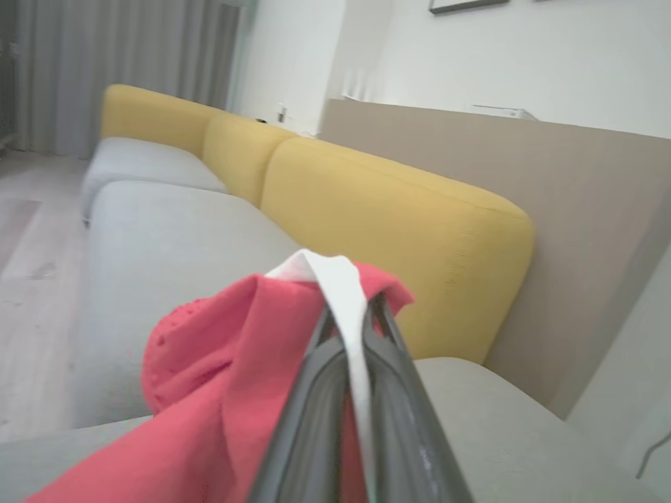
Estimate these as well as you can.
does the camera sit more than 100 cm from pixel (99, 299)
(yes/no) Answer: No.
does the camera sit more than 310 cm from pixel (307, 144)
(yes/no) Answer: No.
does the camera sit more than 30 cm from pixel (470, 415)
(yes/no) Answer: Yes.
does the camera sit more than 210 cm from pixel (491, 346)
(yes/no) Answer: No.
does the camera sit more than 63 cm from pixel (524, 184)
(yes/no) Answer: Yes.
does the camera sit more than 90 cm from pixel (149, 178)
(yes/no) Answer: Yes.
